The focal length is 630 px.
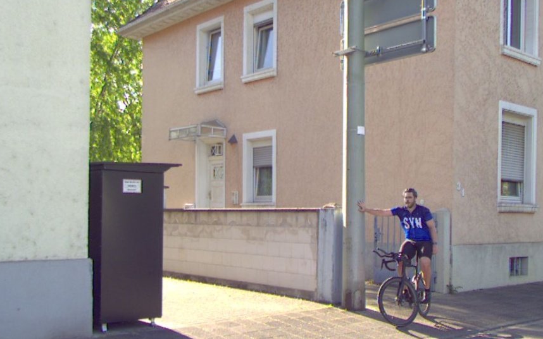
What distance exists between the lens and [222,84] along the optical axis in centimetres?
1780

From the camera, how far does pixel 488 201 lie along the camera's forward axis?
1313 centimetres

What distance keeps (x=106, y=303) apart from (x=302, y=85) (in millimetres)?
9300

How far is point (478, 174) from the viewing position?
42.1 feet

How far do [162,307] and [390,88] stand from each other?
7092 millimetres

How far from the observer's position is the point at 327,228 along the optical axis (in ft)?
32.8

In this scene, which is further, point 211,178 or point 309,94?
point 211,178

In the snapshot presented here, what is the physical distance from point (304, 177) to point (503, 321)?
22.1 feet

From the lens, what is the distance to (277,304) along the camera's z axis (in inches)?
371

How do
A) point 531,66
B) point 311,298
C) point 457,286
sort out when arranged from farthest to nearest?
1. point 531,66
2. point 457,286
3. point 311,298

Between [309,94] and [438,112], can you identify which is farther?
[309,94]

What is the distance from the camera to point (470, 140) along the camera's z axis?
12.7 meters

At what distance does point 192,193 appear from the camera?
18.8 meters

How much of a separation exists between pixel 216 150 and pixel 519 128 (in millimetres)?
8145

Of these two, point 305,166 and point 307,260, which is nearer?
point 307,260

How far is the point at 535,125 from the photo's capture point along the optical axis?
1461 centimetres

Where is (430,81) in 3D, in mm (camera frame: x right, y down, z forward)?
(3155, -1668, 12807)

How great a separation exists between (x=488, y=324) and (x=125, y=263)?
5.26 meters

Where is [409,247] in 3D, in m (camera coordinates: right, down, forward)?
(2.05, 1.12, 9.41)

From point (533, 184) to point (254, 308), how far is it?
8.54 metres

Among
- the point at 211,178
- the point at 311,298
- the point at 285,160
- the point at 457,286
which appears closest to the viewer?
the point at 311,298

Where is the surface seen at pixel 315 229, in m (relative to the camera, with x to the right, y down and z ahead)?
(0.71, 0.95, 10.19)

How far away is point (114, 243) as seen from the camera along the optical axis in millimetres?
7311
